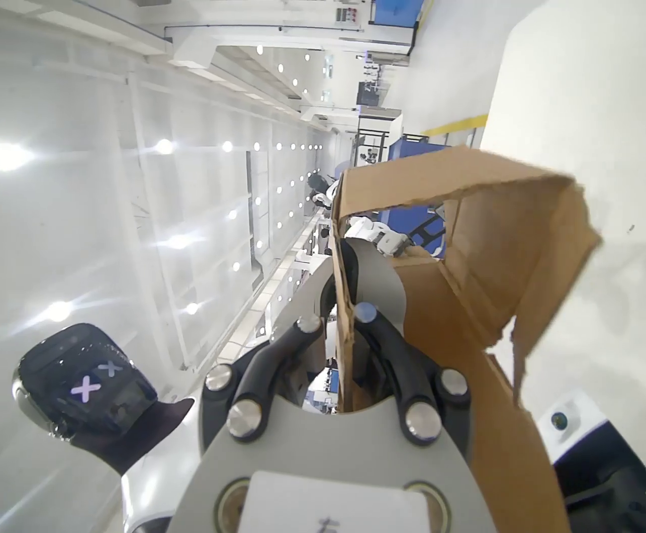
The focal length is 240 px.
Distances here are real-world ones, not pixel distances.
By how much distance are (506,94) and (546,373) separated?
2.041ft

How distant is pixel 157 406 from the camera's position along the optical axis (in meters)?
0.452

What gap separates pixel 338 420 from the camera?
0.060 metres

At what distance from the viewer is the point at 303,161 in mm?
7017

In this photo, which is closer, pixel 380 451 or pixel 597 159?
pixel 380 451

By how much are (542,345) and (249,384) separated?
0.494m

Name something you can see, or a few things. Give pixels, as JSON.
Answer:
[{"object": "carton", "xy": [505, 242]}]

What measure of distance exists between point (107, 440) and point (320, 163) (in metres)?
7.318

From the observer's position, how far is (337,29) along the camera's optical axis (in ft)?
11.854

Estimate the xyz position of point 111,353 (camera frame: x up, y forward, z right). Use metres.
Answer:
(-0.169, 0.458, -0.406)

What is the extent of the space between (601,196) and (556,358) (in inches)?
9.63

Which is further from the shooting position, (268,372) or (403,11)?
(403,11)

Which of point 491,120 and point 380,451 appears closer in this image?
point 380,451

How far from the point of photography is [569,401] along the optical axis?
1.007ft

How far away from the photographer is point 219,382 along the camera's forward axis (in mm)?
72

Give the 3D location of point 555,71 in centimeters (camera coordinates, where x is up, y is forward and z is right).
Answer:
(36.1, 37.9, 43.3)

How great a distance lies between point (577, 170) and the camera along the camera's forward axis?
334 mm

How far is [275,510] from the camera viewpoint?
0.045 m
